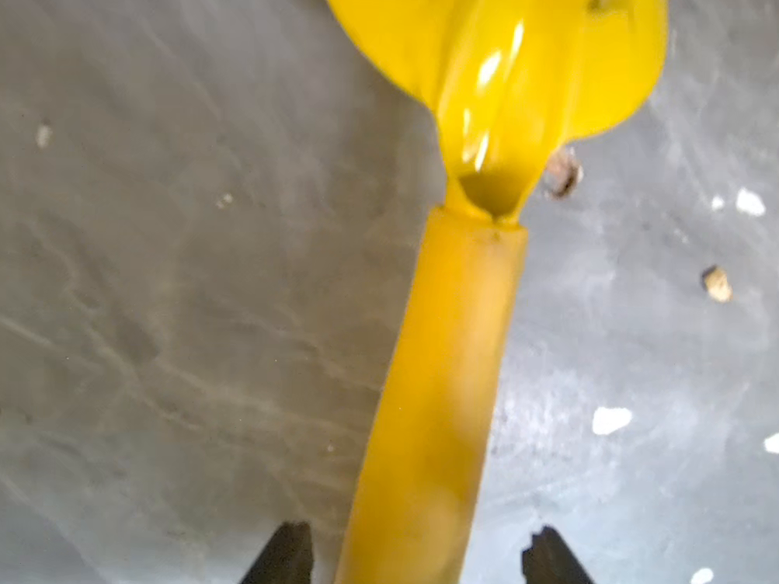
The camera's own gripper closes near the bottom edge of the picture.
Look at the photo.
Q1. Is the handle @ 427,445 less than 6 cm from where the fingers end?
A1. Yes.

